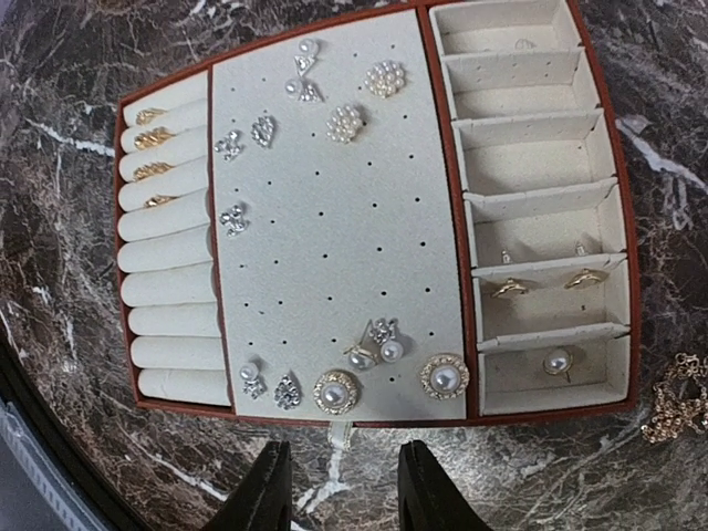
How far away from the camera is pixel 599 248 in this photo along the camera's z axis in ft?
0.39

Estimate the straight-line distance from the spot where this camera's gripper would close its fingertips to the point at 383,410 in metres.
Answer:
0.03

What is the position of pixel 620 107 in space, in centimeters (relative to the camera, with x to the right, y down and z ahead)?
(11.2, -6.4, 11.6)

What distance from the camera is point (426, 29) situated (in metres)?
0.12

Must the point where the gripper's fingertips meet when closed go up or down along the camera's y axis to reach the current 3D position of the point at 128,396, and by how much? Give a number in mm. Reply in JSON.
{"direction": "down", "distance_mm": 25}

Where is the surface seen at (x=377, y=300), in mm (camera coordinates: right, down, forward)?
(11, 11, 123)

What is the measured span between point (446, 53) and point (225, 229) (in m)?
0.11

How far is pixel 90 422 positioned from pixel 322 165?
232 millimetres

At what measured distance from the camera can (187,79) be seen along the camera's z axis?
0.15 meters

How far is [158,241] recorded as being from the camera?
0.495 ft

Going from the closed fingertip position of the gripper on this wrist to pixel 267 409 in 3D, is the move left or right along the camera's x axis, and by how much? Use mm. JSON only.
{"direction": "left", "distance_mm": 29}

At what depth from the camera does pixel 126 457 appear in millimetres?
195

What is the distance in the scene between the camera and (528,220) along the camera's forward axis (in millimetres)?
126

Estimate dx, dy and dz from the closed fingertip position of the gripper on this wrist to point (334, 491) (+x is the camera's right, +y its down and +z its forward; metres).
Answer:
(-0.004, 0.052, 0.060)

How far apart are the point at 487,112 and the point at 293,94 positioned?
73mm

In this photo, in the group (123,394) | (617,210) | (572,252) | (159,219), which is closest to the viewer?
(617,210)

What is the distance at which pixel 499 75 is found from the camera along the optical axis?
0.393 feet

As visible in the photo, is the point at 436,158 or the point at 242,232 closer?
the point at 436,158

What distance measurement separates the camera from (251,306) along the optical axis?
0.14m

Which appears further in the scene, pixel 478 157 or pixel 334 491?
pixel 334 491

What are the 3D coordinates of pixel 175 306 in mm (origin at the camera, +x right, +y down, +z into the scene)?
(-72, 17, 151)

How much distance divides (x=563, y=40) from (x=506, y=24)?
0.02 metres

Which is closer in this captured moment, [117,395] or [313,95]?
[313,95]

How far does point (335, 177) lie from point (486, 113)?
63 millimetres

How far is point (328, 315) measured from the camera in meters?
0.13

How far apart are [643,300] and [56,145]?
0.35 m

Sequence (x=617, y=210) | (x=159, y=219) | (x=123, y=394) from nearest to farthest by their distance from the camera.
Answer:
(x=617, y=210), (x=159, y=219), (x=123, y=394)
